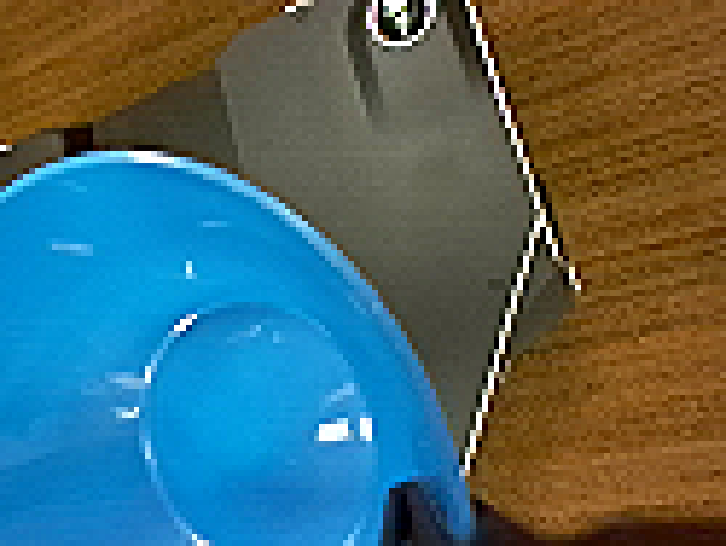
point column 705, row 113 camera distance (millimeters): 594
distance camera to point column 78, row 485 (millimeters): 173
the bright blue bowl at column 153, row 363 depth value (millimeters): 195
point column 188, row 310 distance from viewpoint (millimeters): 193
